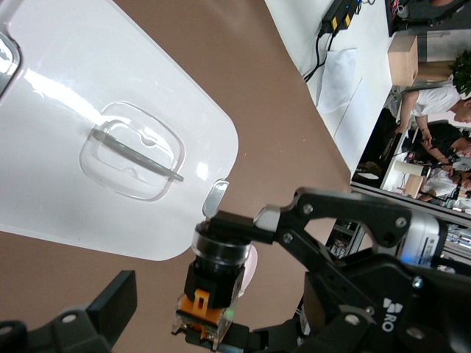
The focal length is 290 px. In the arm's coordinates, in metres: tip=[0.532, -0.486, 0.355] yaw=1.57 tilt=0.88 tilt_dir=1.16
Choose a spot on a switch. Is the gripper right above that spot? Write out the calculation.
Switch: pixel (215, 283)
Where the gripper would land: (80, 191)
Gap right in the image ~ 0.010 m
Gap up in the image ~ -0.013 m
Image right, in the arm's axes = (cos(yaw), sin(yaw)) = (cos(1.57), sin(1.57)) = (0.001, 1.000)
Image up, in the arm's axes = (-sin(yaw), cos(yaw)) = (-1.000, 0.001)
Move = gap right * image right + gap up * image up = 0.010 * (0.001, 1.000) + (-0.013) * (-1.000, 0.001) = (0.013, 0.010) m
New position = tip + move = (0.532, -0.486) + (0.013, 0.010) = (0.545, -0.476) m
Distance to move = sqrt(0.013**2 + 0.010**2) = 0.016 m
Lined up (within 0.02 m)? 0.016 < 0.02, so yes
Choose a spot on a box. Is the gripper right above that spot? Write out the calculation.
Box: pixel (87, 95)
Where the gripper would land: (80, 191)
Gap right in the image ~ 0.028 m
Gap up in the image ~ 0.093 m
Image right, in the arm's axes = (cos(yaw), sin(yaw)) = (cos(1.57), sin(1.57)) = (0.001, 1.000)
Image up, in the arm's axes = (-sin(yaw), cos(yaw)) = (-1.000, 0.001)
Move = gap right * image right + gap up * image up = 0.028 * (0.001, 1.000) + 0.093 * (-1.000, 0.001) = (-0.093, 0.028) m
New position = tip + move = (0.532, -0.486) + (-0.093, 0.028) = (0.439, -0.458) m
Distance to move = sqrt((-0.093)**2 + 0.028**2) = 0.097 m
Lined up (within 0.02 m)? 0.097 >= 0.02, so no
